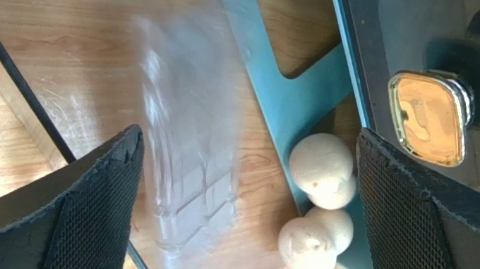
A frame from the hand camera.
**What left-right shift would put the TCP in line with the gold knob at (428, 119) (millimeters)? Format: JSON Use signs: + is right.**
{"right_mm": 63}

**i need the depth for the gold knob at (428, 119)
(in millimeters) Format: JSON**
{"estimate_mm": 161}

